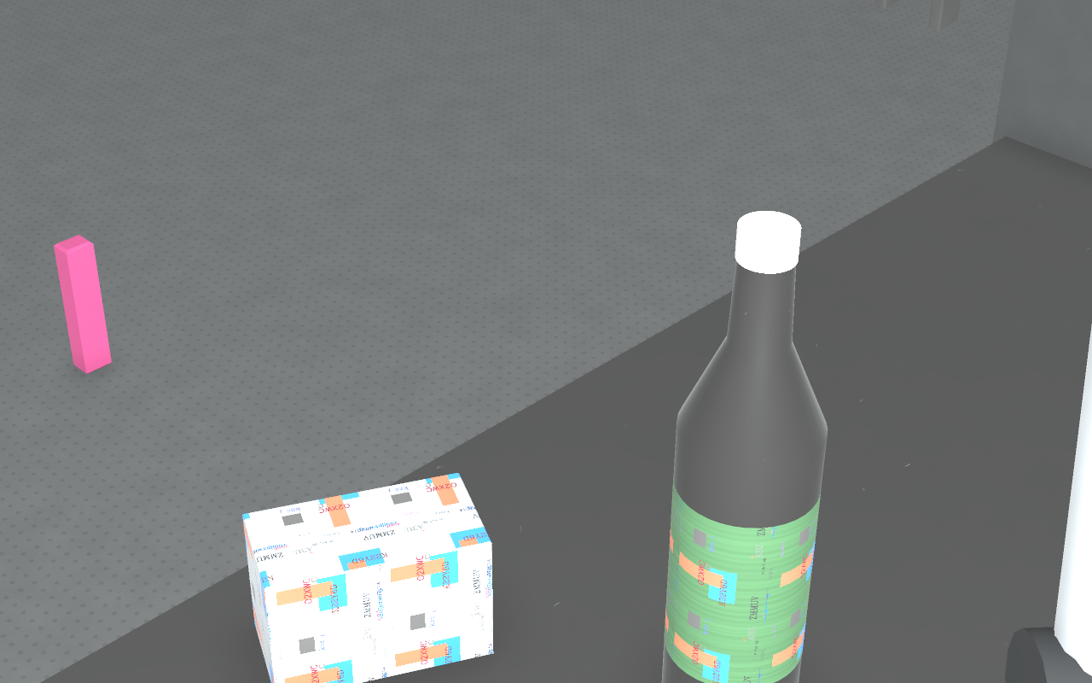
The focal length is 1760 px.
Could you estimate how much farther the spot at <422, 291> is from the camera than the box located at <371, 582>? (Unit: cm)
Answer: 184.0
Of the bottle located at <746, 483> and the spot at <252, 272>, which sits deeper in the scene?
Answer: spot at <252, 272>
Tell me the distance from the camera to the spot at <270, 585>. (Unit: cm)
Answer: 93.8
